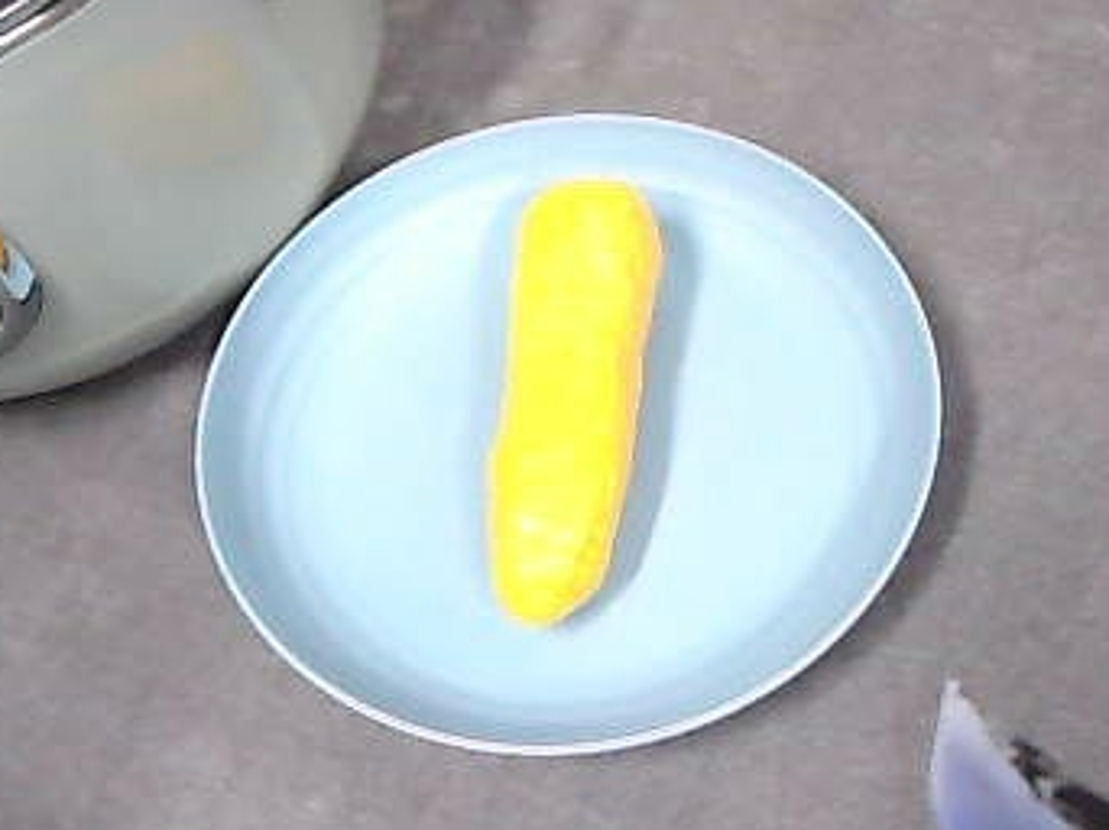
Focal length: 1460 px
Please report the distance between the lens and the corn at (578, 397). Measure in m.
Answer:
0.375m
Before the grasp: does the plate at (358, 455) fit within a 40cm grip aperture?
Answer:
yes
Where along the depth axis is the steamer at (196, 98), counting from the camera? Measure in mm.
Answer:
377mm
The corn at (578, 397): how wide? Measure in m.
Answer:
0.036m
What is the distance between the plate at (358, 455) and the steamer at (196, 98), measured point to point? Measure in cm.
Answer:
10.7cm
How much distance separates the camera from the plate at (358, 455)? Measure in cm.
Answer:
41.6cm
